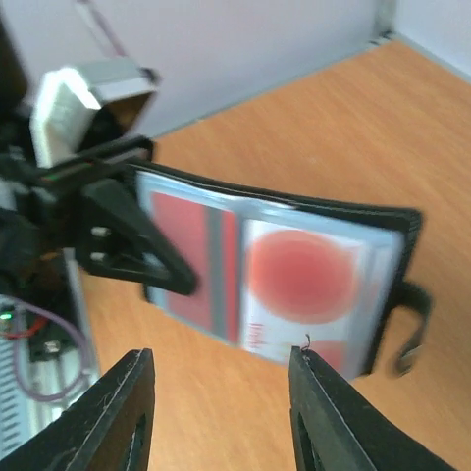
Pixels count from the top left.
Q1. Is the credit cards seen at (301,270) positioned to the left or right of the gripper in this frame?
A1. right

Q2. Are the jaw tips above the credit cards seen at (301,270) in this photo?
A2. no

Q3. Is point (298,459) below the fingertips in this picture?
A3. yes

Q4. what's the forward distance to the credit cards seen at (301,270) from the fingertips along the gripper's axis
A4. 81 millimetres

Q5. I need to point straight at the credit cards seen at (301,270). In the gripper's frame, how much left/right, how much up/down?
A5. right 36 millimetres, down 20 millimetres

